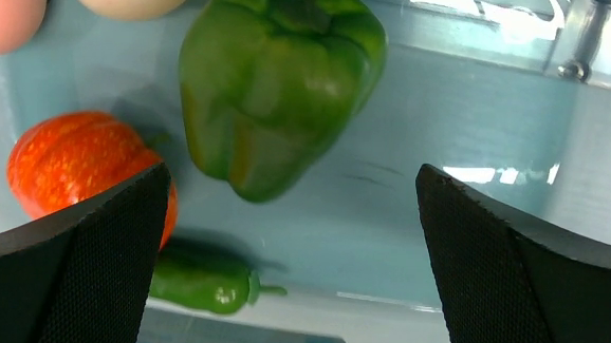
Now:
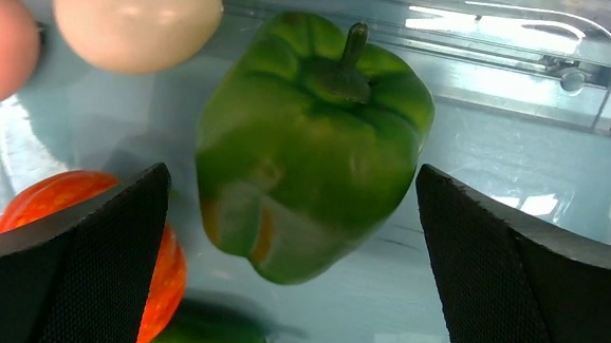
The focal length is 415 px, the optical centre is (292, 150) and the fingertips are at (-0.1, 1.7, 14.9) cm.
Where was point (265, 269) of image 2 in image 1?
[243, 189]
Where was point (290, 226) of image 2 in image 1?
[260, 140]
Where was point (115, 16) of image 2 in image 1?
out of view
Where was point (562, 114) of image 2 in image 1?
[515, 60]
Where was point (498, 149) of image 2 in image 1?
[454, 88]
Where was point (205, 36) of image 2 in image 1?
out of view
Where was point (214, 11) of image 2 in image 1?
out of view
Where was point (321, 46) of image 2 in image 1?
out of view
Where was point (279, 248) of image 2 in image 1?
[250, 163]
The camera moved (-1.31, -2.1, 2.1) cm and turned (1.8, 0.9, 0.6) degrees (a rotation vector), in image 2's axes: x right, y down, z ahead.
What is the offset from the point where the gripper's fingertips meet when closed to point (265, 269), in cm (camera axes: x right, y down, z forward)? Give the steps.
Same point in image 1: (243, 189)
Lens distortion: small
With the camera's turn undone = (243, 189) rotated by (-1.8, -0.9, -0.6) degrees = (237, 203)
Disparity in y = 203 - 269 = -66 px
Pixels from centre = 203 - 150 = 53 px
Depth = (focal length * move down - pixels from centre * move ahead) / disparity = (415 * (-2.1) - 53 * 2.1) / (-66) = (-871.5 - 111.3) / (-66) = -982.8 / (-66) = 14.9 cm
Right of the camera = (x - centre x) * depth / focal length = (265 - 292) * 14.9 / 415 = -1.0 cm
Down from the camera = (y - centre y) * depth / focal length = (269 - 150) * 14.9 / 415 = 4.3 cm
Offset = (right, down, depth) - fingertips = (-1.0, 4.3, 14.9) - (-0.1, 1.7, 14.9) = (-0.9, 2.6, 0.0) cm
Between the fingers? maybe
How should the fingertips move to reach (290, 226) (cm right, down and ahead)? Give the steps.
Same point in image 1: (260, 140)
Lens distortion: small
With the camera's turn undone = (260, 140) rotated by (-1.8, -0.9, -0.6) degrees = (253, 153)
Disparity in y = 153 - 226 = -73 px
Pixels from centre = 153 - 150 = 3 px
Depth = (focal length * move down - pixels from centre * move ahead) / disparity = (415 * (-2.1) - 3 * 2.1) / (-73) = (-871.5 - 6.3) / (-73) = -877.8 / (-73) = 12.0 cm
Right of the camera = (x - centre x) * depth / focal length = (290 - 292) * 12.0 / 415 = -0.1 cm
Down from the camera = (y - centre y) * depth / focal length = (226 - 150) * 12.0 / 415 = 2.2 cm
Offset = (right, down, depth) - fingertips = (-0.1, 2.2, 12.0) - (-0.1, 1.7, 14.9) = (0.0, 0.5, -2.9) cm
Between the fingers? no
